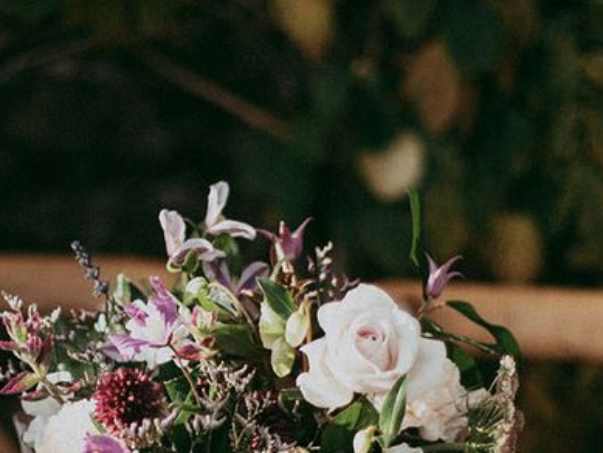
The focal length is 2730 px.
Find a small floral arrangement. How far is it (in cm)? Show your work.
Position in the image: (253, 405)
Opposite edges: (25, 410), (513, 401)
Apparent span = sqrt((513 - 25)**2 + (410 - 401)**2) = 488 px
Actual span ~ 28.3 cm
Depth = focal length * actual span / apparent span = 2730 * 28.3 / 488 = 158.3 cm
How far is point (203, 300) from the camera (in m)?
1.60
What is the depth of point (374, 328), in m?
1.54
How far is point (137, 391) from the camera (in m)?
1.57
